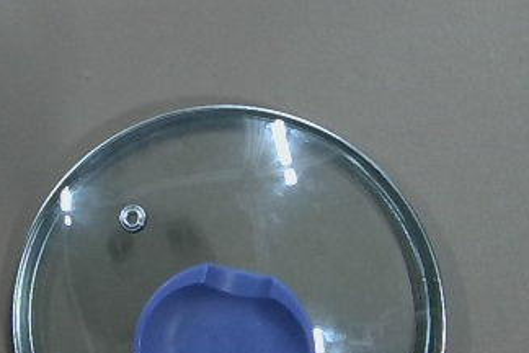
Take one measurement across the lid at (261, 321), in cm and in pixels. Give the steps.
Physical size ≈ 17.5 cm
Endpoints: (13, 321), (443, 321)
Size in pixels = 443 - 13 = 430 px
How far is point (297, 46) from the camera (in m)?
0.311
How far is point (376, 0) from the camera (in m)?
0.309
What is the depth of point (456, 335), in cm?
30.9
